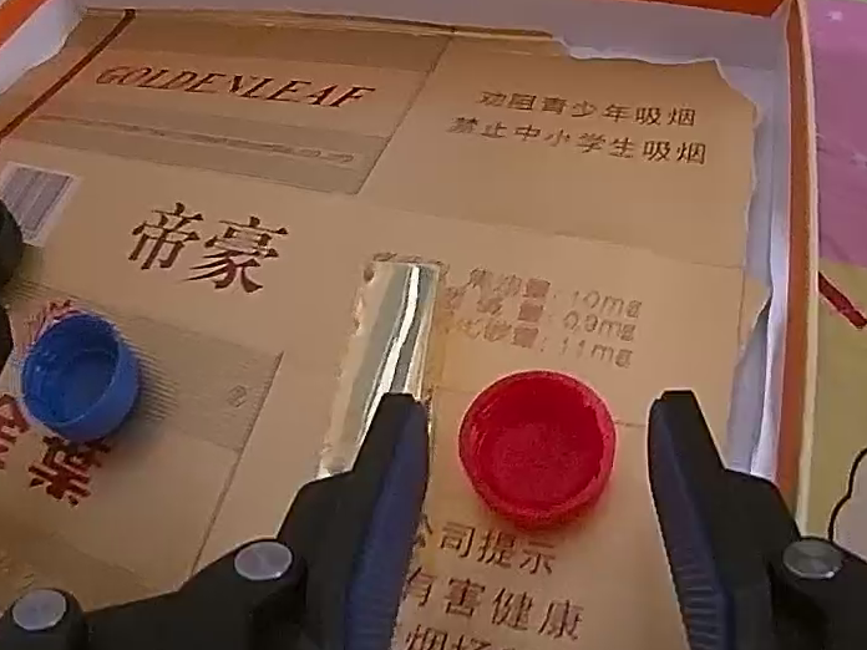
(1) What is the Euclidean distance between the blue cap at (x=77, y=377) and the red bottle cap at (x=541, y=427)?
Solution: 4.5 in
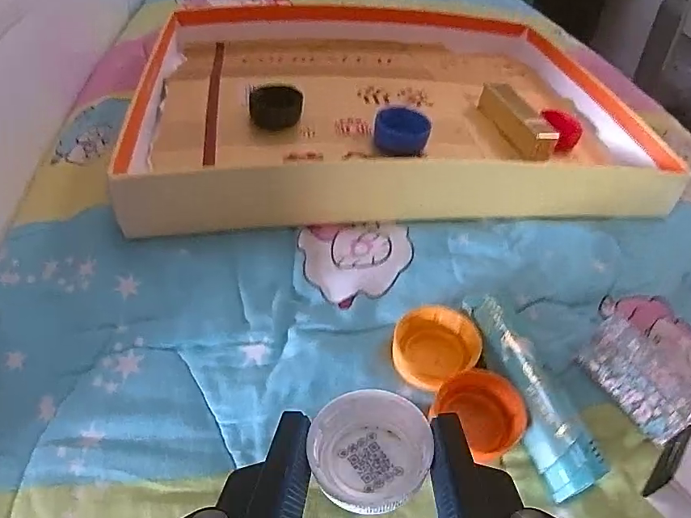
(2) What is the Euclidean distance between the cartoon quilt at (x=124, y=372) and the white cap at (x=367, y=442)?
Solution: 3.6 in
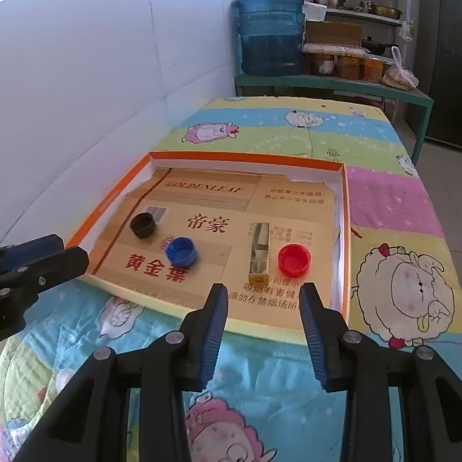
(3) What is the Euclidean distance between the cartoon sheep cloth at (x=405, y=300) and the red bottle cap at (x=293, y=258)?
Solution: 4.7 in
